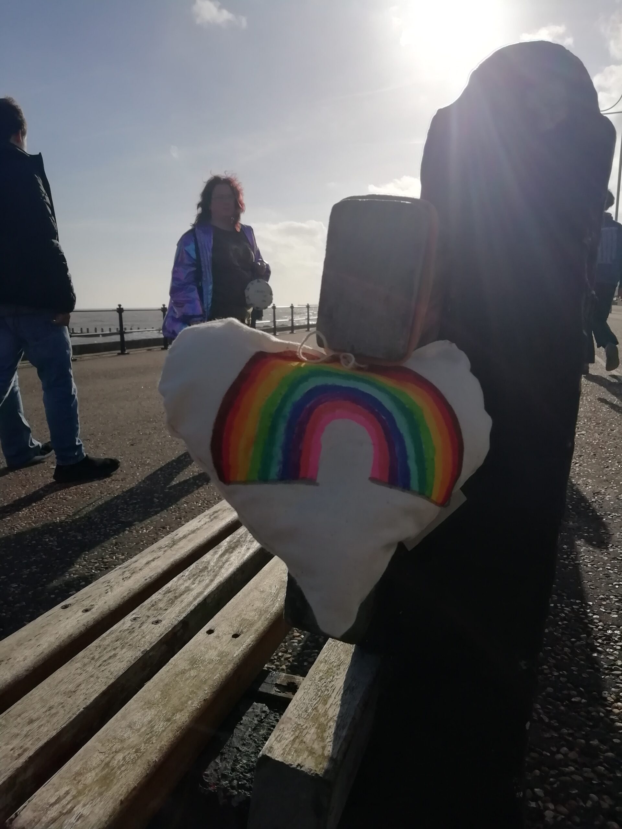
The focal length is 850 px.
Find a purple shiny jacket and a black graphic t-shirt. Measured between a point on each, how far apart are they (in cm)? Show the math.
Purple shiny jacket: at (195, 281), depth ≈ 415.6 cm
Black graphic t-shirt: at (230, 274), depth ≈ 424.3 cm
Difference across the image ≈ 17.1 cm
Depth difference = 424.3 − 415.6 = 8.7 cm
Total distance = √(difference across the image² + depth difference²) = √(17.1² + 8.7²) = 19.2 cm
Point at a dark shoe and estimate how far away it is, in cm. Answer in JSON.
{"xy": [85, 470], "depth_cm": 395.5}
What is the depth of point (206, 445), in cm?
192.3
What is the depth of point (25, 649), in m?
2.239
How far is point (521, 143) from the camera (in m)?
2.036
